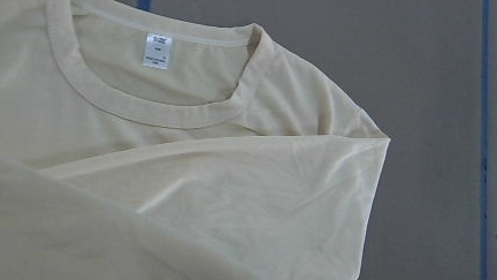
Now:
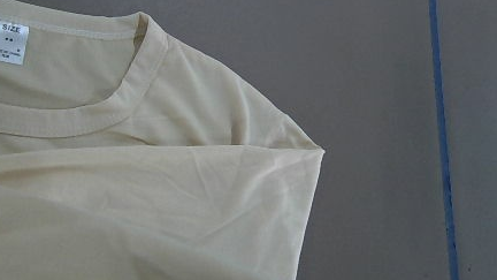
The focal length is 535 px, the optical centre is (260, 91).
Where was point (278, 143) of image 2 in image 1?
[354, 132]
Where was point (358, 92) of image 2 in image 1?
[418, 88]
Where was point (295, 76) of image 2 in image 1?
[368, 75]
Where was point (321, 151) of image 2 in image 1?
[387, 140]
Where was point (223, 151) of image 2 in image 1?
[314, 140]
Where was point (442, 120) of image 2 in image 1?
[485, 111]
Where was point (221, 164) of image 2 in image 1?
[311, 150]
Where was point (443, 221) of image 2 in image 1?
[479, 198]
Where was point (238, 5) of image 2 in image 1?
[327, 13]
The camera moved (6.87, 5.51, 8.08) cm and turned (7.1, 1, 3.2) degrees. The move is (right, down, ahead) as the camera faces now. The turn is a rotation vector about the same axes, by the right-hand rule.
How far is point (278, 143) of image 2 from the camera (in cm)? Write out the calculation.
Same point in image 1: (354, 132)
Lens distortion: small
Without the rotation = (354, 132) rotated by (-7.1, -1, -3.2) degrees = (350, 194)
Parallax in x = 350 − 278 = 72 px
Pixels from centre = 350 − 260 = 90 px
Depth = (focal length × move right − pixels from centre × move ahead) ÷ parallax = (535 × 6.87 − 90 × 8.08) ÷ 72 = (3675.45 − 727.2) ÷ 72 = 2948.25 ÷ 72 = 40.9 cm
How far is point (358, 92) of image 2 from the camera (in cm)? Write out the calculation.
Same point in image 1: (418, 88)
Lens distortion: small
Without the rotation = (418, 88) rotated by (-7.1, -1, -3.2) degrees = (410, 146)
Parallax in y = 146 − 92 = 54 px
Pixels from centre = 146 − 91 = 55 px
Depth = (focal length × move down − pixels from centre × move ahead) ÷ parallax = (535 × 5.51 − 55 × 8.08) ÷ 54 = (2947.85 − 444.4) ÷ 54 = 2503.45 ÷ 54 = 46.4 cm
